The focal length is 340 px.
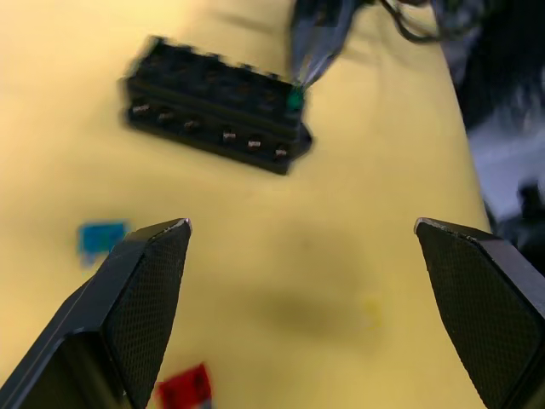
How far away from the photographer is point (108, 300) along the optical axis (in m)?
0.060

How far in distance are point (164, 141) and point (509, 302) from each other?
17.2cm

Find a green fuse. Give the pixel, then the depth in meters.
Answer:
(295, 98), 0.175 meters

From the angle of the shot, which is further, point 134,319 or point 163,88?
point 163,88

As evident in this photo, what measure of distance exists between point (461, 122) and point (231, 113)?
0.617 ft

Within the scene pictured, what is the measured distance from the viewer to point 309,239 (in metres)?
0.168

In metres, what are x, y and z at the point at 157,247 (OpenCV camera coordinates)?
(-0.026, 0.010, 0.077)

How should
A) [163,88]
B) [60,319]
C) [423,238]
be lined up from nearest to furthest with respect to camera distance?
[60,319] < [423,238] < [163,88]

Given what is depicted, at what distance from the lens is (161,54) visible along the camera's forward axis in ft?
0.568

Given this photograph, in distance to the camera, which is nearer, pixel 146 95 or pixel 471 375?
pixel 471 375

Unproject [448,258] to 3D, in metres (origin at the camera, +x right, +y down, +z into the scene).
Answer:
(0.046, 0.015, 0.088)

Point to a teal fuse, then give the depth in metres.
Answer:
[100,236], 0.145 metres

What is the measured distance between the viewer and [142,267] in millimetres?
68

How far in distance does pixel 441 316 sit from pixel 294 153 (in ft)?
0.372

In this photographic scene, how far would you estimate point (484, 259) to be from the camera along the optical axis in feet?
0.236

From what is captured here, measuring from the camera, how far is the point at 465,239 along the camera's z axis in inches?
3.13

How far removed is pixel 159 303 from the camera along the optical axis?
0.078m

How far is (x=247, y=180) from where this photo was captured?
0.186 meters
